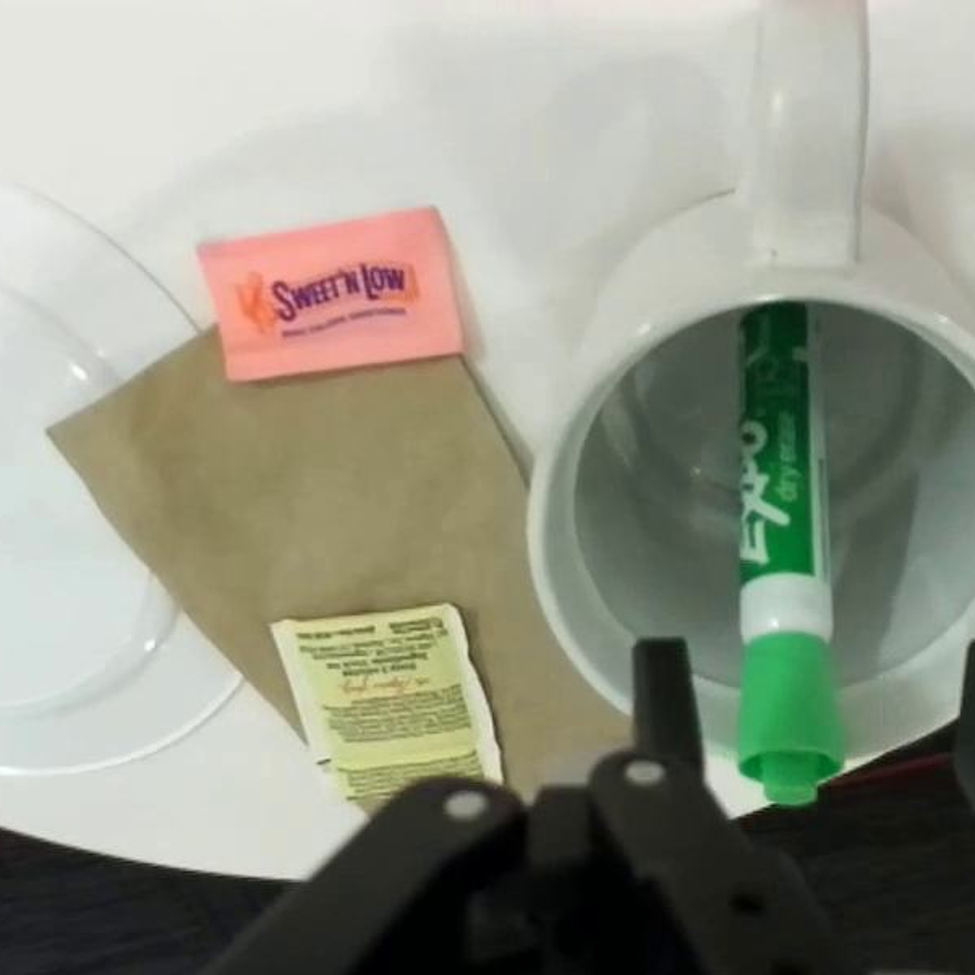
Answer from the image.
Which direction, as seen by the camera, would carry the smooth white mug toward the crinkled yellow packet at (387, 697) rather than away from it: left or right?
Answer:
left
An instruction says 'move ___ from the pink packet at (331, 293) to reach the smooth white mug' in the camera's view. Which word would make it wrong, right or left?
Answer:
left
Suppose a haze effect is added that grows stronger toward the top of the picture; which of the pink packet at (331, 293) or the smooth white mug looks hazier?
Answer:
the pink packet
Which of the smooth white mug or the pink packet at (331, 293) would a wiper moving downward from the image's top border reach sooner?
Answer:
the pink packet
